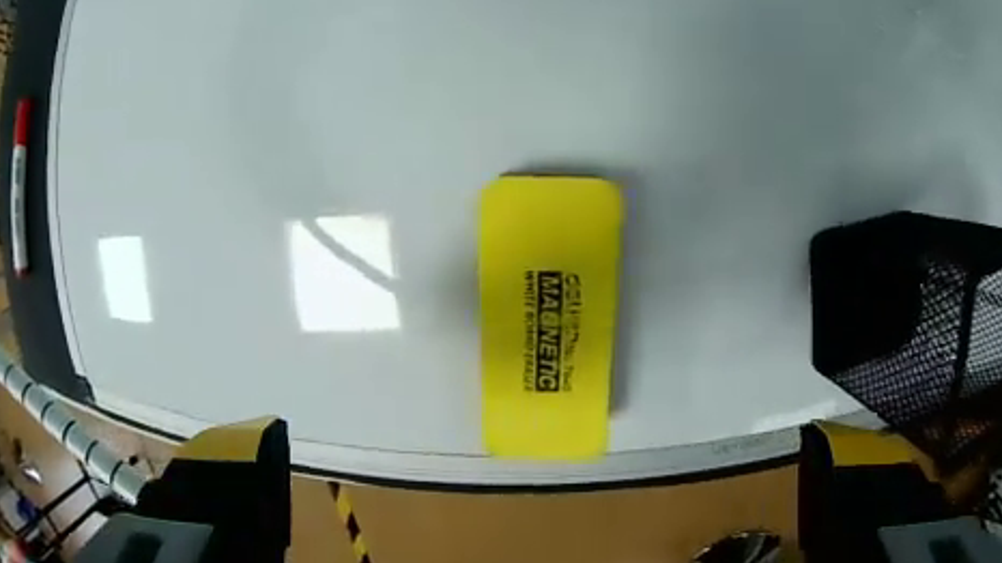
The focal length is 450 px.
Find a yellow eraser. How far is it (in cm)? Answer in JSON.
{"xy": [549, 228], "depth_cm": 15.1}
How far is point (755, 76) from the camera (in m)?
0.171
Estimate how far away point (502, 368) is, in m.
0.158
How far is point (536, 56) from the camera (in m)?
0.170
